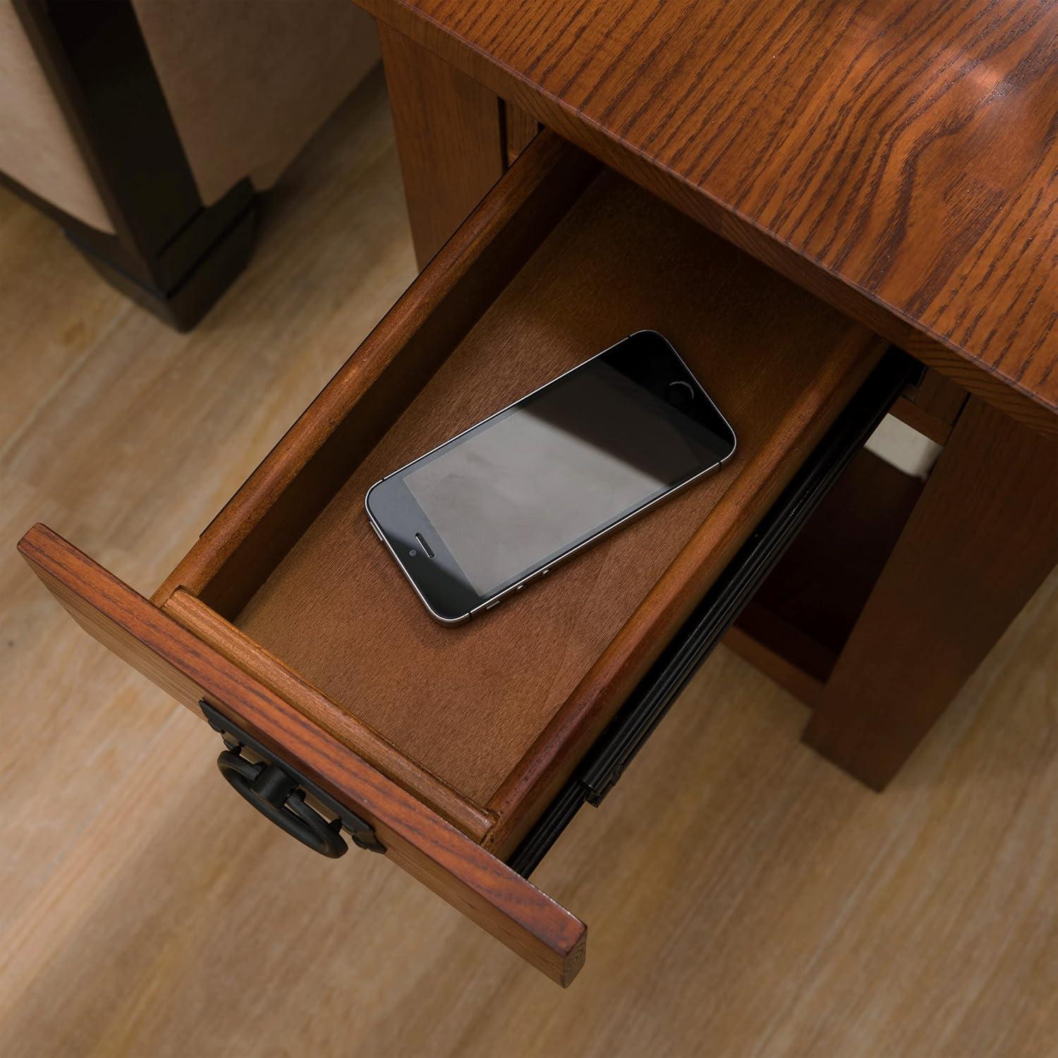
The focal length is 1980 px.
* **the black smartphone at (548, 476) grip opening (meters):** 0.06
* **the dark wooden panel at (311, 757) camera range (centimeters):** 60
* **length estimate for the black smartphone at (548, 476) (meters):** 0.12
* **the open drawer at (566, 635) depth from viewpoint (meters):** 0.68
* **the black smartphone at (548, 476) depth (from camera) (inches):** 27
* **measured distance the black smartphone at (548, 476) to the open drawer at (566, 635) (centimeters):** 6
